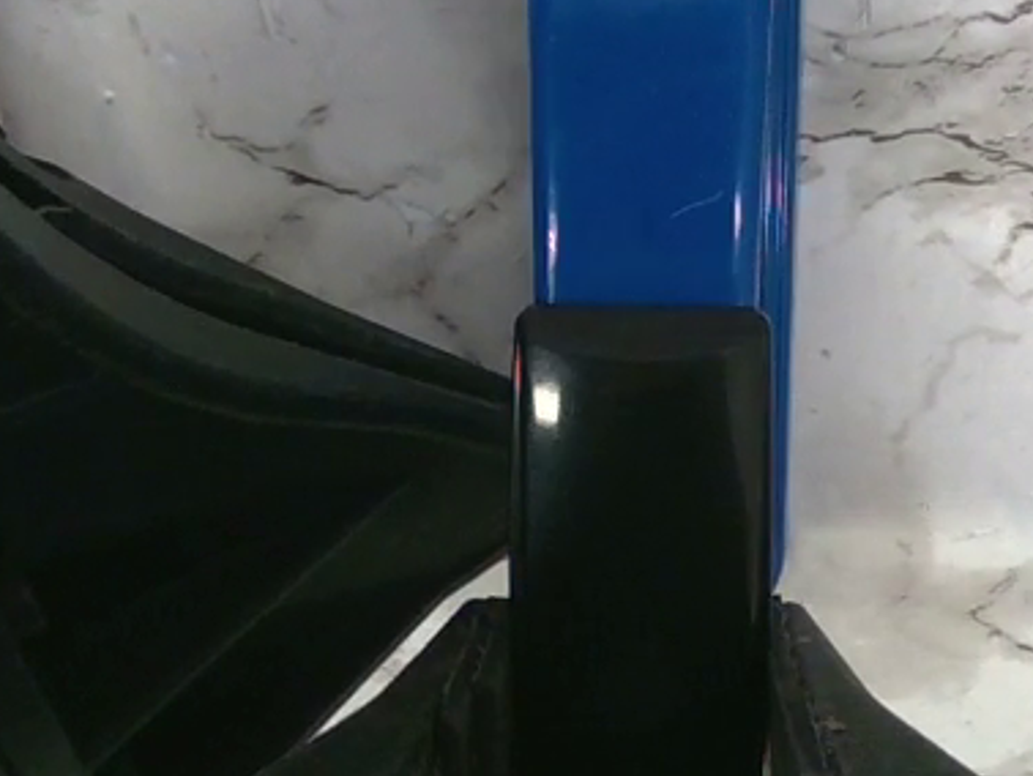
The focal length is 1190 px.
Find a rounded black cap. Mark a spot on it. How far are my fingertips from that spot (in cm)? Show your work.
Where the fingertips would meet: pixel (645, 627), depth ≈ 14.9 cm
Rounded black cap: pixel (635, 607), depth ≈ 12.3 cm
Forward = object depth − fingertip depth = 12.3 − 14.9 = -2.6 cm
Right of the fingertips ≈ 0.0 cm
Down from the fingertips ≈ -0.5 cm
Distance = √(forward² + right² + down²) = √((-2.6)² + 0.0² + (-0.5)²) = 2.6 cm
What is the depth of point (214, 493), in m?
0.122
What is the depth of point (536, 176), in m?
0.118
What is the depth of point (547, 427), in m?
0.117
